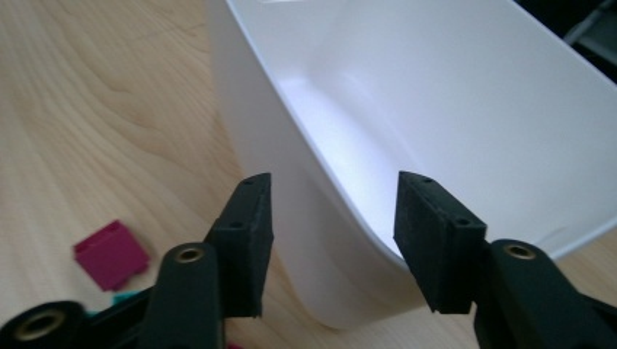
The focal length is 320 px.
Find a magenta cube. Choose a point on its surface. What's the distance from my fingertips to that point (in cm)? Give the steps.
Where the fingertips would meet: pixel (332, 198), depth ≈ 11.2 cm
Magenta cube: pixel (111, 253), depth ≈ 19.2 cm
Ahead = object depth - fingertip depth = 19.2 - 11.2 = 8.0 cm
Right of the fingertips ≈ -12.9 cm
Down from the fingertips ≈ 4.0 cm
Straight-line distance = √(ahead² + right² + down²) = √(8.0² + (-12.9)² + 4.0²) = 15.7 cm
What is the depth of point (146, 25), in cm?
34.4
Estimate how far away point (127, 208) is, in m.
0.233
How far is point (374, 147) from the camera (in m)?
0.304
